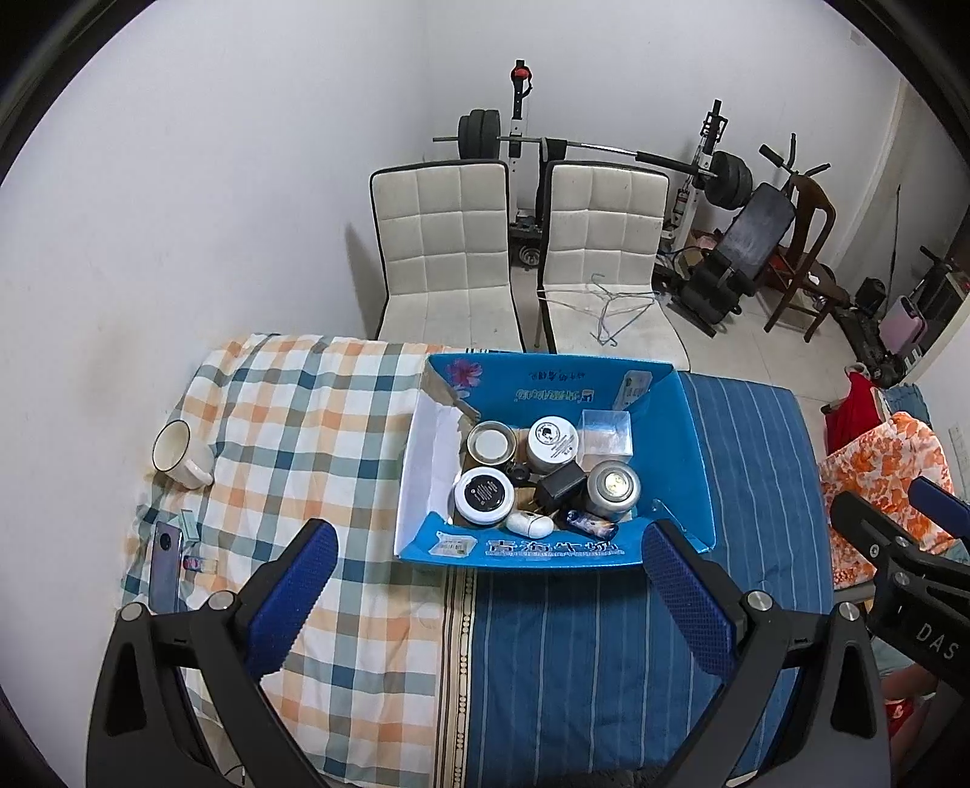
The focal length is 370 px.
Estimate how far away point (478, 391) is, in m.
0.495
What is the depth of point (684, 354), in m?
1.002
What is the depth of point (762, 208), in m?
1.313
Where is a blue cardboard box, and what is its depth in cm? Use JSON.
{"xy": [692, 437], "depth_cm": 40.1}
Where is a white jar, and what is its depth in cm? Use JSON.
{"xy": [550, 444], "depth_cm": 47.6}
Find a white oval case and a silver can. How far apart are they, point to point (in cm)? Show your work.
White oval case: at (529, 523), depth ≈ 41.4 cm
Silver can: at (613, 490), depth ≈ 42.0 cm
Offset across the image ≈ 10.8 cm
Depth offset = 42.0 - 41.4 = 0.6 cm
Distance = sqrt(offset across the image^2 + depth offset^2) = sqrt(10.8^2 + 0.6^2) = 10.8 cm
